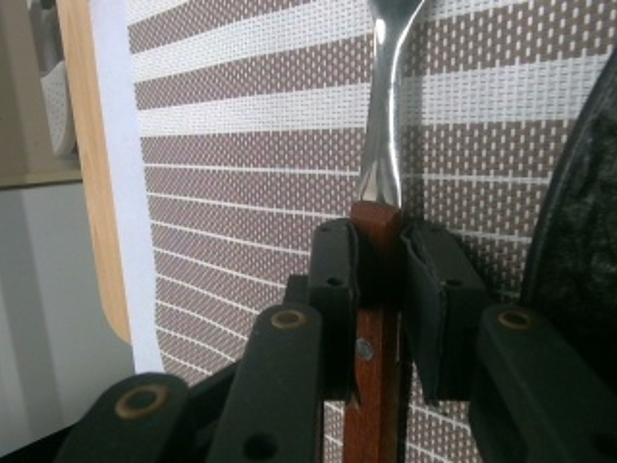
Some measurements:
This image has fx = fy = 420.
From the camera's viewpoint, the closer of the wooden-handled steel fork located at column 376, row 290 and the spot at pixel column 224, row 66 is the wooden-handled steel fork located at column 376, row 290.
The distance between the lens and the woven brown-and-white striped placemat located at column 245, row 145 is 14 centimeters.
The distance from the camera to the spot at pixel column 527, row 166 comes out to 8 centimeters.
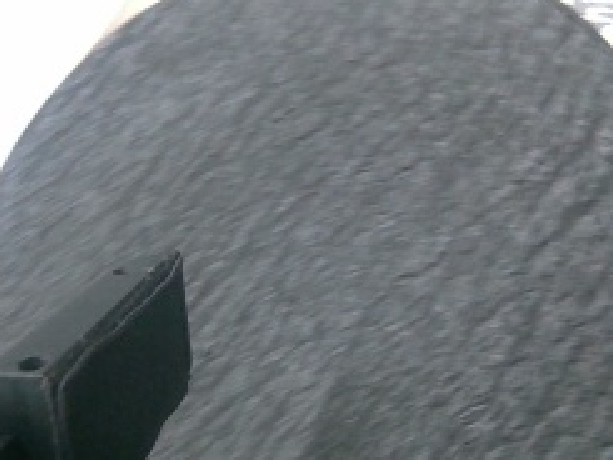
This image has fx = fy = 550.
From the camera's viewpoint, the closer of the round dark plate located at column 334, row 218 and the spot at pixel column 571, row 286 is the spot at pixel column 571, row 286.
The distance between the lens and the spot at pixel column 424, row 433 is 14 centimeters.
The distance from the camera to the spot at pixel column 386, row 143 comes out to 17 centimeters.
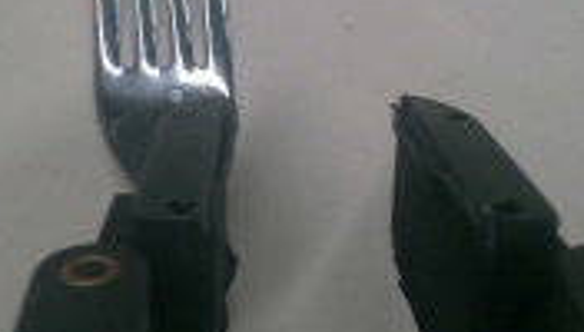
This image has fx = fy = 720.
From the camera's viewpoint, the closer of the spot at pixel column 512, row 247 and the spot at pixel column 572, row 114 is the spot at pixel column 512, row 247.
The distance between the lens and the spot at pixel column 433, row 214 is 9 centimeters.
The distance from the camera to the spot at pixel column 237, row 240 comes out to 12 centimeters.
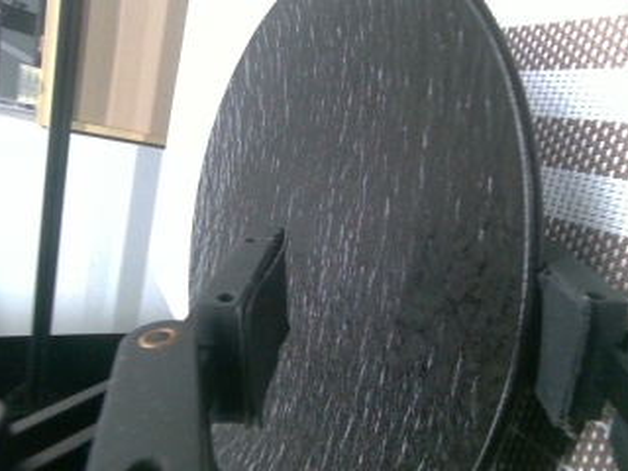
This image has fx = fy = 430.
From the camera's viewpoint, the closer of the spot at pixel column 244, row 67 and the plate located at column 373, row 226 is the plate located at column 373, row 226.
The distance between the lens and the spot at pixel column 165, row 313 is 148 centimeters.
The distance from the camera to the spot at pixel column 621, row 106 comes out to 8 centimeters.
